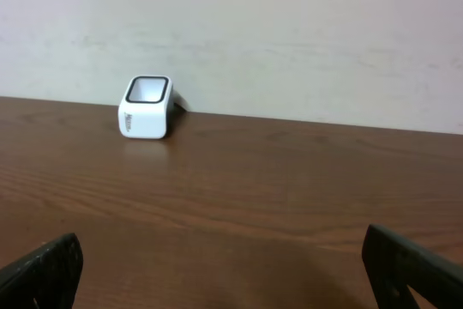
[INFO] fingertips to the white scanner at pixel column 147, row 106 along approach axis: 0.393 m
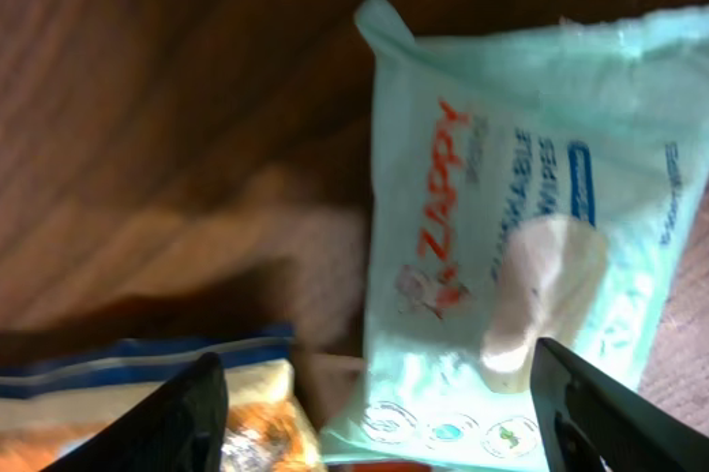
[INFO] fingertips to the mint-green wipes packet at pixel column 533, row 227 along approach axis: 0.012 m
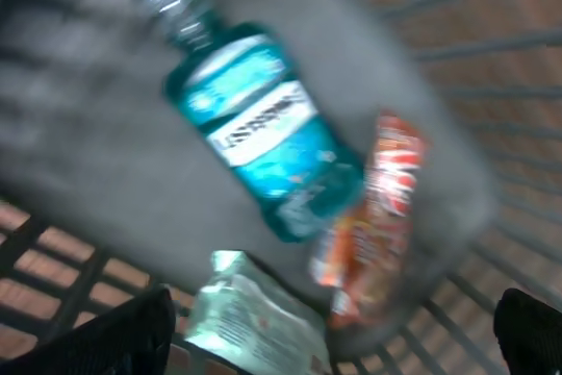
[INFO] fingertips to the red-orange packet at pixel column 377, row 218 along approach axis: 0.138 m
